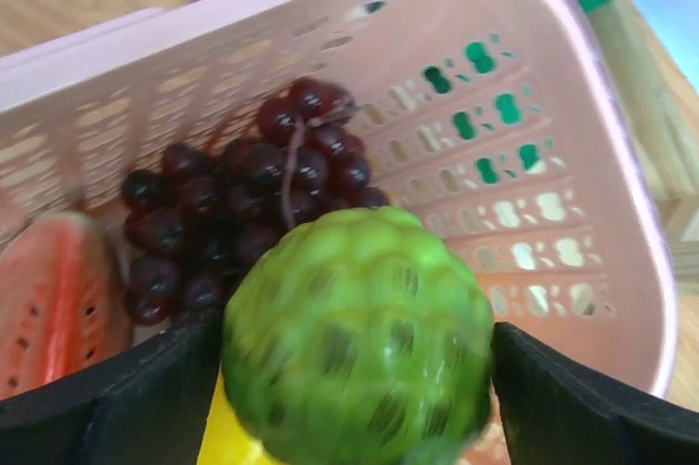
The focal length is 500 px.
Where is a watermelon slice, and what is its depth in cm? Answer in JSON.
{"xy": [51, 317], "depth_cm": 16.2}
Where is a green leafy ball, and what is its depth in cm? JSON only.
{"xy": [358, 364], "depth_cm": 10.8}
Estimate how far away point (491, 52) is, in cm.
17.9
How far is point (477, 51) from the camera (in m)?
0.181
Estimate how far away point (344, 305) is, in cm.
11.3
